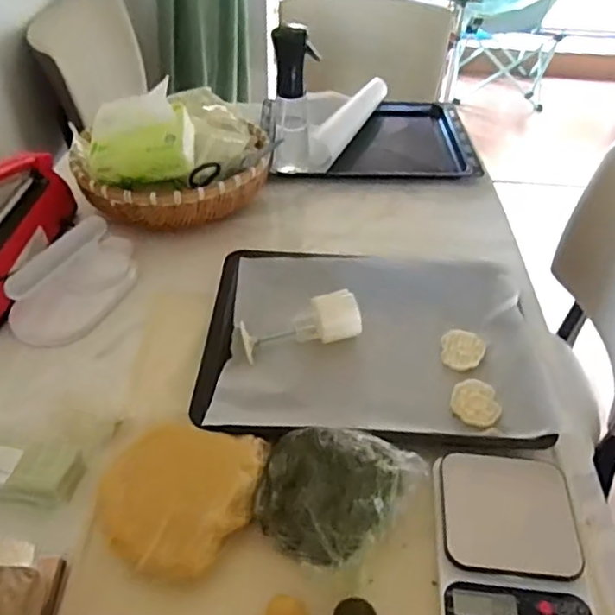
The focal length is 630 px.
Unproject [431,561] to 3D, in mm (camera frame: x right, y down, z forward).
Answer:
(115, 235, 580)

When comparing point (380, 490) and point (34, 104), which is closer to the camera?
point (380, 490)

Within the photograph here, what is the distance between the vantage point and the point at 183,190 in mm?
884

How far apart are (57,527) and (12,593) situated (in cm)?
13.6

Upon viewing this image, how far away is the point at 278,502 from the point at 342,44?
1363 millimetres

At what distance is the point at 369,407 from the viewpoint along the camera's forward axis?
72.8cm

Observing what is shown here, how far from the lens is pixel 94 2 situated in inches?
65.20

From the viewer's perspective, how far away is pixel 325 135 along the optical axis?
110.2 centimetres

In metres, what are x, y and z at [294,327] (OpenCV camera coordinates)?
(-0.015, 0.025, 0.771)

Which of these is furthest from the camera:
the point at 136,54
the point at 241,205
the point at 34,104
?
the point at 136,54

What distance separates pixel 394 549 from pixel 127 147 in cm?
60.3

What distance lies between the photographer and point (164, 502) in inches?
22.65

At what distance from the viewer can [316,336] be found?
789 millimetres

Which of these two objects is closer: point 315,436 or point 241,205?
point 315,436

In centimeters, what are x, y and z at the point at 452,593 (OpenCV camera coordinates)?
(12.5, 24.7, 54.0)

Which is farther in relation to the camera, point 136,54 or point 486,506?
point 136,54

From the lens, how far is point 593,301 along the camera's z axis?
1115 mm

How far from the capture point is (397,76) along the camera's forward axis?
1.65 m

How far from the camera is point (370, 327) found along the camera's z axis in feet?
2.66

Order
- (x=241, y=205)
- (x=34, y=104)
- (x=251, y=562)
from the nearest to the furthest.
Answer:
(x=251, y=562)
(x=241, y=205)
(x=34, y=104)

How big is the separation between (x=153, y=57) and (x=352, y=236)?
4.310 feet

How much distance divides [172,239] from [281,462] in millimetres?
464

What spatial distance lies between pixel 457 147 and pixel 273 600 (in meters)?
0.87
